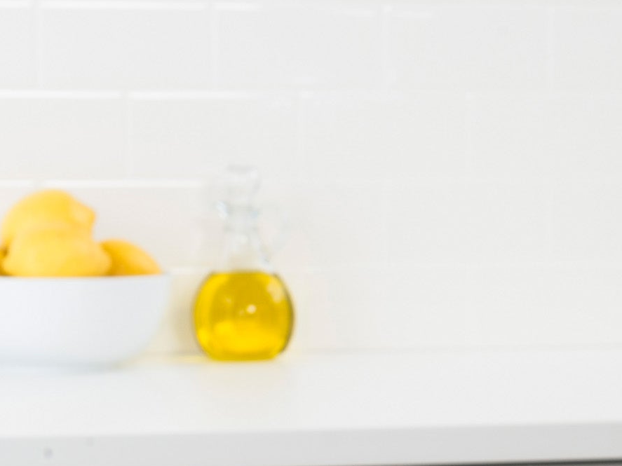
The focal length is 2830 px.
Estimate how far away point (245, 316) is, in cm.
251.1
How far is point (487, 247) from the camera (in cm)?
267.5
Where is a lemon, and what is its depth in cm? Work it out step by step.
Location: (54, 252)
Edges: (8, 251), (109, 255)
Apparent size = sqrt((109 - 8)^2 + (255 - 251)^2) = 101 px
Actual size: about 8.3 cm
Distance = focal length * actual size / apparent size = 2830 * 8.3 / 101 = 232.6 cm
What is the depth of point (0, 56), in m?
2.504
